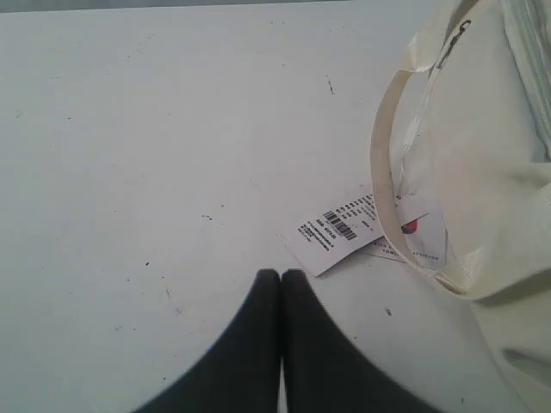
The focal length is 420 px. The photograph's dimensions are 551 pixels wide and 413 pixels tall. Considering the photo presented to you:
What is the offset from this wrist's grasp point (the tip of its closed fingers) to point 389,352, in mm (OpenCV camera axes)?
(65, 63, 126)

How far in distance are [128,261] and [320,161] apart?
17.9 cm

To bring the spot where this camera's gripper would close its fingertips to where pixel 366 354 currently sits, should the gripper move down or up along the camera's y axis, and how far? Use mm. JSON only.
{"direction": "down", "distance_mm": 63}

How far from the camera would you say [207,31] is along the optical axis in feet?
1.925

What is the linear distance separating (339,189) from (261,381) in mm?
285

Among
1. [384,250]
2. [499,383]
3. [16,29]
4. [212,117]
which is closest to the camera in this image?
[499,383]

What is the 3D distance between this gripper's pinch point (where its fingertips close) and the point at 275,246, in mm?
181

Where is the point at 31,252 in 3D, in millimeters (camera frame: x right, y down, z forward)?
(-171, 46, 301)

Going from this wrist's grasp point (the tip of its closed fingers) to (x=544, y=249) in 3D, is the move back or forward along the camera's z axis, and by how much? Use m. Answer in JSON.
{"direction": "forward", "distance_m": 0.060}

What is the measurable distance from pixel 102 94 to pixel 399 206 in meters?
0.336

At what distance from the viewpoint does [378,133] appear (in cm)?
40.3

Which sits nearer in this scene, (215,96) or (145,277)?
(145,277)

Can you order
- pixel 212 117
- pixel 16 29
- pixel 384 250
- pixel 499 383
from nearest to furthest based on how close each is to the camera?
pixel 499 383, pixel 384 250, pixel 212 117, pixel 16 29

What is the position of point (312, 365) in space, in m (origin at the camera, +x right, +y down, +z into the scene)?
(0.006, 0.030, 0.072)

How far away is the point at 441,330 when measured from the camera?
0.838ft

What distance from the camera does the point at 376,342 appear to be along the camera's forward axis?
0.249m

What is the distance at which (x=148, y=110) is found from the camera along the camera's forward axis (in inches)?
17.36

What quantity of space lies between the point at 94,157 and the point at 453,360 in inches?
12.68

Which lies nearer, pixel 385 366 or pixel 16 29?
pixel 385 366

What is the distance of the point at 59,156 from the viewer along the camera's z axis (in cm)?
38.5

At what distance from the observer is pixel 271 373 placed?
71mm

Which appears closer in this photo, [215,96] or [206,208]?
[206,208]

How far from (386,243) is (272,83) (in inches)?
9.77

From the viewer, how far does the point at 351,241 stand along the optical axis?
0.301 metres

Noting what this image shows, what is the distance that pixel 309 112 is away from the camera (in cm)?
43.3

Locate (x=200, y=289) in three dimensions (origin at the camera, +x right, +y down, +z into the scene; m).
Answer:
(-0.048, 0.067, 0.277)

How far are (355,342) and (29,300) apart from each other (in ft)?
0.673
